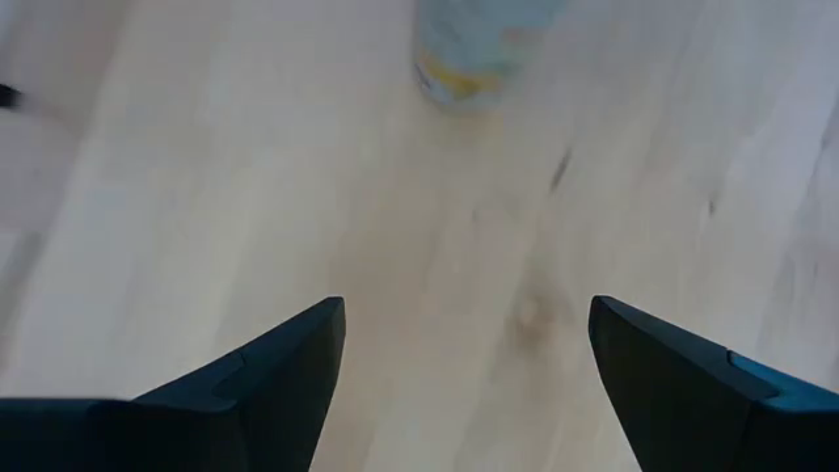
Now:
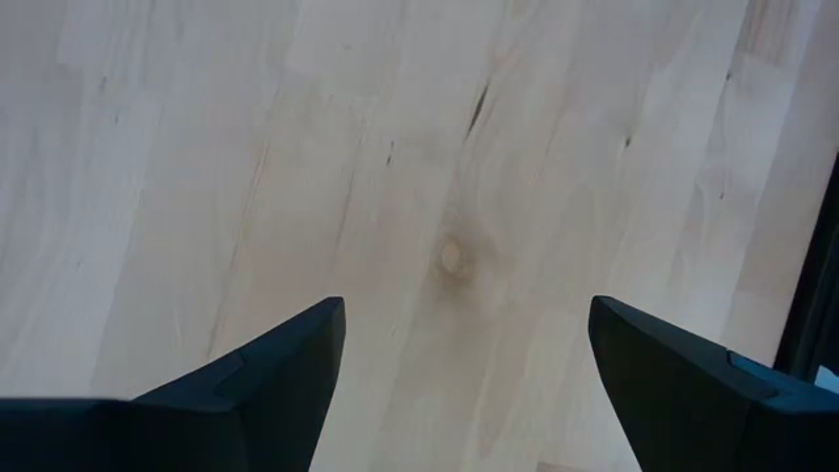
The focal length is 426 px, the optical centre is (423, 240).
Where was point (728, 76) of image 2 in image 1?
[823, 144]
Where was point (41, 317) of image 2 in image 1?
[156, 347]
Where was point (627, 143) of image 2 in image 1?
[711, 207]
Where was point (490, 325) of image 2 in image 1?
[566, 384]
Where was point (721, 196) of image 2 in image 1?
[817, 264]
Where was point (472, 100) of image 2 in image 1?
[555, 163]
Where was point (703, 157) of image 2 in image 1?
[795, 224]
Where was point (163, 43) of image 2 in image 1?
[279, 110]
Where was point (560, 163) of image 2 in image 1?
[641, 225]
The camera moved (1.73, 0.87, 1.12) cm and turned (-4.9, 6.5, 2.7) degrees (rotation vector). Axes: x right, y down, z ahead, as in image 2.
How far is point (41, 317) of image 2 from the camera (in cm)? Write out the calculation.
Match in image 1: (156, 347)
Lens distortion: small
Without the rotation = (156, 347) rotated by (4.9, -6.5, -2.7) degrees = (95, 330)
Disparity in x = 95 - 41 = 54 px
Pixels from centre = 95 - 423 = -328 px
Depth = (focal length * move right - pixels from centre * move ahead) / disparity = (426 * 1.73 - (-328) * 1.12) / 54 = (736.98 - (-367.36)) / 54 = 1104.34 / 54 = 20.5 cm
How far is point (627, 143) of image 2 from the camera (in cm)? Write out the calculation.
Match in image 1: (711, 207)
Lens distortion: small
Without the rotation = (711, 207) rotated by (4.9, -6.5, -2.7) degrees = (645, 162)
Disparity in y = 162 - 143 = 19 px
Pixels from centre = 162 - 240 = -78 px
Depth = (focal length * move down - pixels from centre * move ahead) / disparity = (426 * 0.87 - (-78) * 1.12) / 19 = (370.62 - (-87.36)) / 19 = 457.98 / 19 = 24.1 cm
